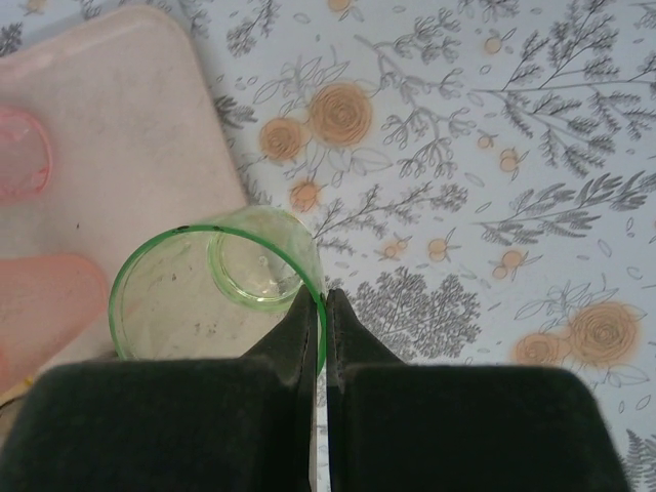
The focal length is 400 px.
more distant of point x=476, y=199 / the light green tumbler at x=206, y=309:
point x=476, y=199
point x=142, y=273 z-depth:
14.3 cm
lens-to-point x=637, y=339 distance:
25.9 cm
